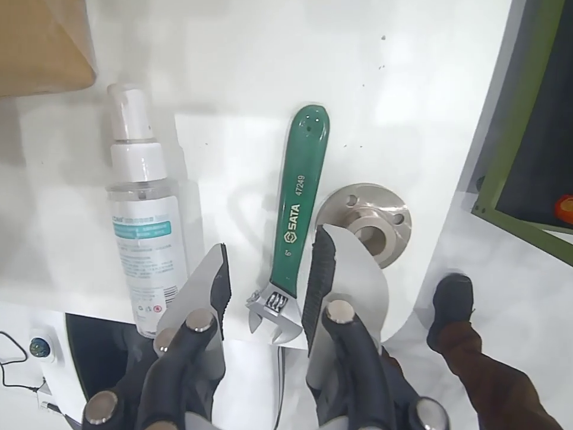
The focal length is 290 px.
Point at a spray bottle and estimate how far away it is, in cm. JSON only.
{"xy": [142, 195], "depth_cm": 14.7}
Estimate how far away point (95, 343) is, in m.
0.615
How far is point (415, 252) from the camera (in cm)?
17.6
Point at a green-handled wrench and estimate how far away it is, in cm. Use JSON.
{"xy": [274, 302], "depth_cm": 19.2}
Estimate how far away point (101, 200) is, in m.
0.185
